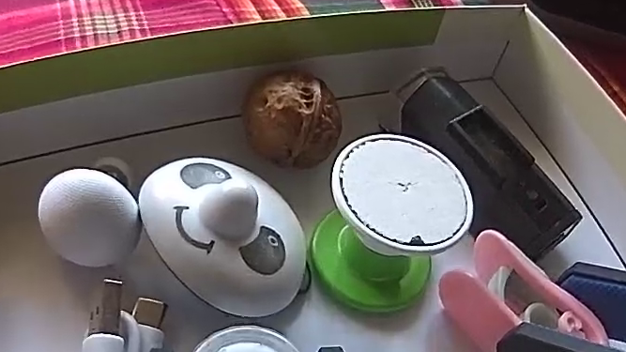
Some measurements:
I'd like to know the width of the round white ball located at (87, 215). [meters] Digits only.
0.025
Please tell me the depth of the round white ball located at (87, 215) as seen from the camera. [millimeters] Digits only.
129
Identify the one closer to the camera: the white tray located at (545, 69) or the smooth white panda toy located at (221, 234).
smooth white panda toy
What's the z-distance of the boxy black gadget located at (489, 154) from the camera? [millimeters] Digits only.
151
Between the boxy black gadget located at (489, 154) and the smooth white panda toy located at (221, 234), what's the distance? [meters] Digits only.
0.080
